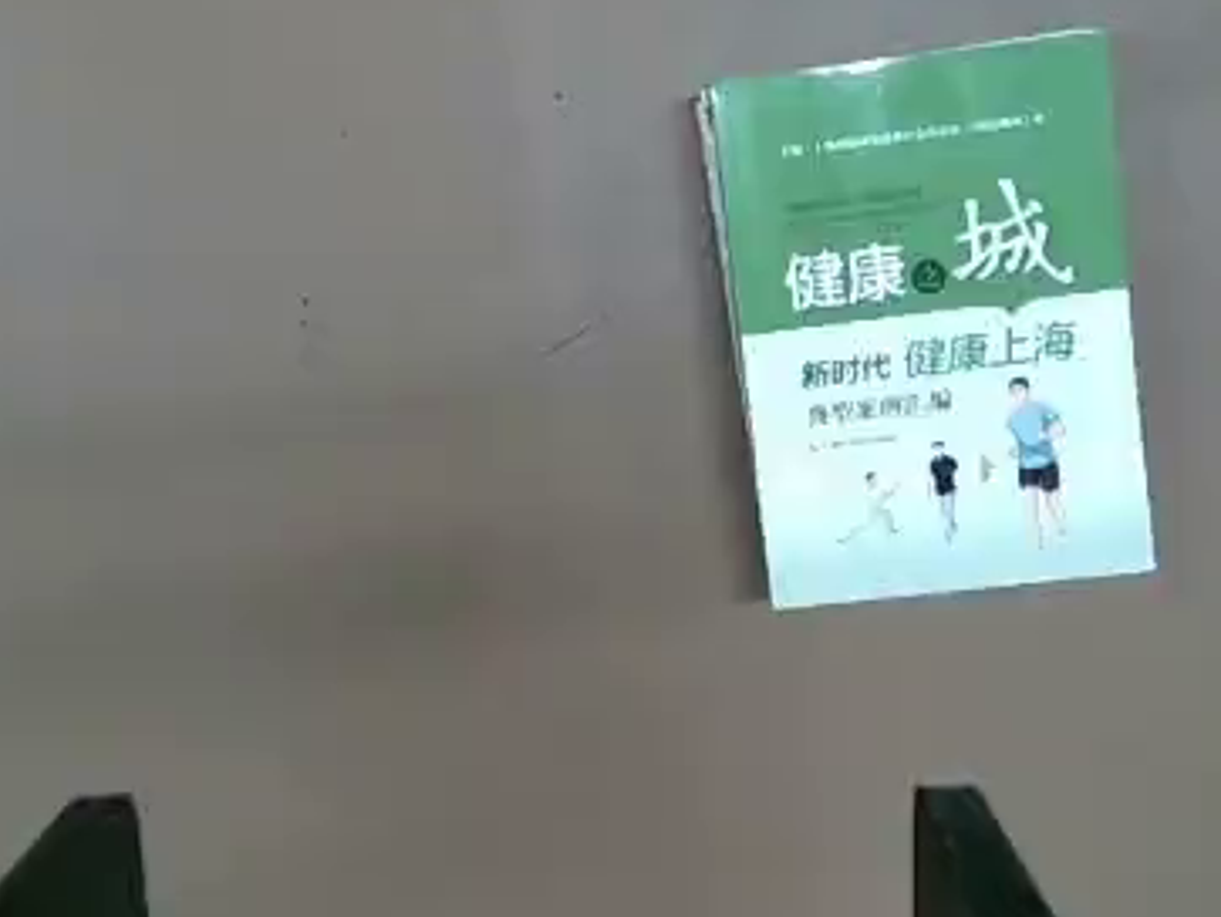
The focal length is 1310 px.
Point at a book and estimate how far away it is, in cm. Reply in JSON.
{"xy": [919, 214], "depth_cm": 57.4}
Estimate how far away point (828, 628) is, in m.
0.635
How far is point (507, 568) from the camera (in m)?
0.638
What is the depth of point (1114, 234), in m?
0.571
